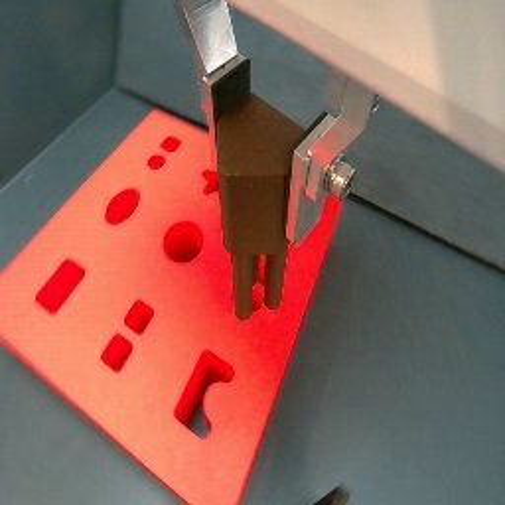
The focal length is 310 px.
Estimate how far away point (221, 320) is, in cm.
23.7
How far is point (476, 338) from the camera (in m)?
0.292
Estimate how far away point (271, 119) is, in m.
0.134
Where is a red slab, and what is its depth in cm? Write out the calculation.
Position in the image: (121, 302)
Edges: (40, 232), (286, 366)
Size in pixels = √((286 − 40)² + (366 − 232)²) = 280 px
Real size ≈ 22.9 cm
Distance from the camera = focal length × real size ÷ size in pixels = 310 × 22.9 ÷ 280 = 25.4 cm
